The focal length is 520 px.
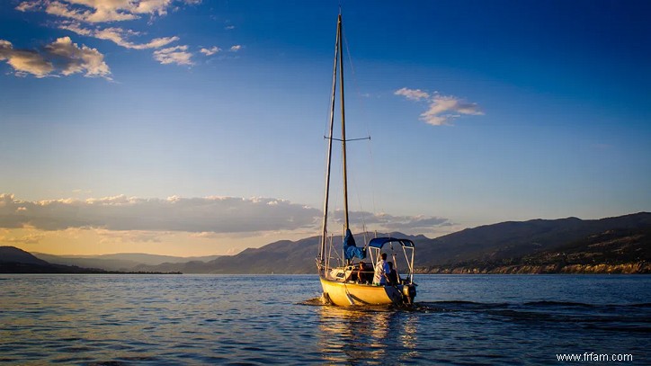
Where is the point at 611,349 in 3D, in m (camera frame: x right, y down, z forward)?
(12.86, 7.47, 23.33)

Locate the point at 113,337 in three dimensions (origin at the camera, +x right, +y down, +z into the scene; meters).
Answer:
(-11.22, 8.20, 27.53)

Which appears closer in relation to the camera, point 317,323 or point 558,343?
point 558,343

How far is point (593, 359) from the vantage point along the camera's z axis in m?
21.2

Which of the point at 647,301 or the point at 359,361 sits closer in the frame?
the point at 359,361

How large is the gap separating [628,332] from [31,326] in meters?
34.9

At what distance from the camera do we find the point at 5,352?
2194 cm

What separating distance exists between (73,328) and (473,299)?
48878 millimetres

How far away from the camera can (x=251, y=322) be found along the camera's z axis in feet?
121

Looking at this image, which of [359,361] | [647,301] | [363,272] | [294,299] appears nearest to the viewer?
[359,361]

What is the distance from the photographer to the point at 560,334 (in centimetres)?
2859

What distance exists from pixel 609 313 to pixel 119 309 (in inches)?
1626

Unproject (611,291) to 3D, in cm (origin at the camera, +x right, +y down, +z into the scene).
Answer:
(4373, 1661, 7931)

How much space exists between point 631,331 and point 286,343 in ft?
63.9

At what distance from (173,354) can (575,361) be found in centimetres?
1650

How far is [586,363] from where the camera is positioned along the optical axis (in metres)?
20.3

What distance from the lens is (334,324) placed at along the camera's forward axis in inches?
1342

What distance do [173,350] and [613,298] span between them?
57314 millimetres

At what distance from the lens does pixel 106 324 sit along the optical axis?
34.1 m

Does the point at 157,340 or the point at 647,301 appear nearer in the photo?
the point at 157,340

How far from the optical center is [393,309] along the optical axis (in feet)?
132

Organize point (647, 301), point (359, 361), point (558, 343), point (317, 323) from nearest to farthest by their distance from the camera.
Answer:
point (359, 361) < point (558, 343) < point (317, 323) < point (647, 301)

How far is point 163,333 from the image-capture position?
29.8 meters
